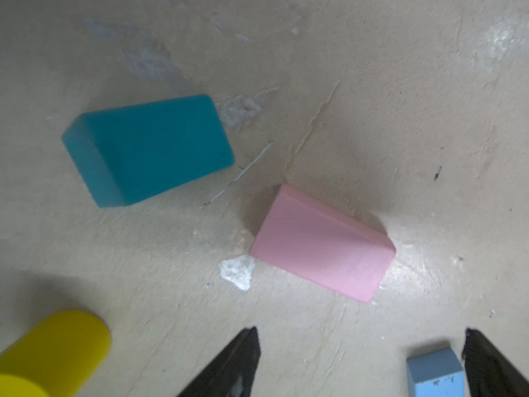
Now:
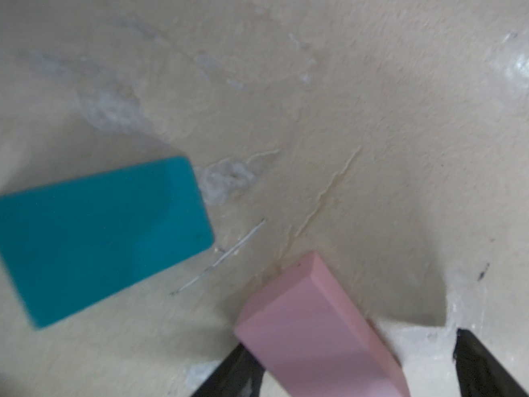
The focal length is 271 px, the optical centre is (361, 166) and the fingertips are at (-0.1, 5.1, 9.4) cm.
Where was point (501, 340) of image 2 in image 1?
[455, 226]
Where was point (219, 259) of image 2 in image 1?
[239, 175]
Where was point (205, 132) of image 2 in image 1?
[222, 75]
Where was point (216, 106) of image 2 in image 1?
[229, 55]
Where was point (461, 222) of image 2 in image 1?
[418, 135]
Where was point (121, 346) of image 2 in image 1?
[168, 249]
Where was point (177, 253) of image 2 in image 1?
[210, 165]
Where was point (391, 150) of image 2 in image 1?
[362, 82]
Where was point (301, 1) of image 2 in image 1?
out of view
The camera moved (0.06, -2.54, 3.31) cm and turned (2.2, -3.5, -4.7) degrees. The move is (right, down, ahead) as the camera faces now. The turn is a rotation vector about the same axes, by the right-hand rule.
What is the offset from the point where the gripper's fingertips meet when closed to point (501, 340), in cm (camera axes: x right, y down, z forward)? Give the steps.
In image 1: (455, 226)
Lens distortion: small
With the camera's turn undone = (455, 226) rotated by (-2.2, 3.5, 4.7) degrees = (469, 247)
Parallax in y = 247 - 340 = -93 px
Pixels from centre = 247 - 166 = 81 px
Depth = (focal length · move down - pixels from centre · move ahead) / parallax = (271 · (-2.54) - 81 · 3.31) / (-93) = (-688.34 - 268.11) / (-93) = -956.45 / (-93) = 10.3 cm
Right of the camera ≈ 5.4 cm
Down from the camera ≈ 6.2 cm
Offset = (right, down, depth) - fingertips = (5.4, 6.2, 10.3) - (-0.1, 5.1, 9.4) = (5.5, 1.1, 0.9) cm
Between the fingers? no
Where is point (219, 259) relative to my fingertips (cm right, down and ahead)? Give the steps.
In image 1: (239, 175)
Lens distortion: small
With the camera's turn undone = (239, 175) rotated by (-2.2, 3.5, 4.7) degrees = (258, 176)
Parallax in y = 176 - 259 = -83 px
Pixels from centre = 176 - 166 = 10 px
Depth = (focal length · move down - pixels from centre · move ahead) / parallax = (271 · (-2.54) - 10 · 3.31) / (-83) = (-688.34 - 33.1) / (-83) = -721.44 / (-83) = 8.7 cm
Right of the camera ≈ -4.6 cm
Down from the camera ≈ 2.8 cm
Offset = (right, down, depth) - fingertips = (-4.6, 2.8, 8.7) - (-0.1, 5.1, 9.4) = (-4.5, -2.3, -0.7) cm
Between the fingers? no
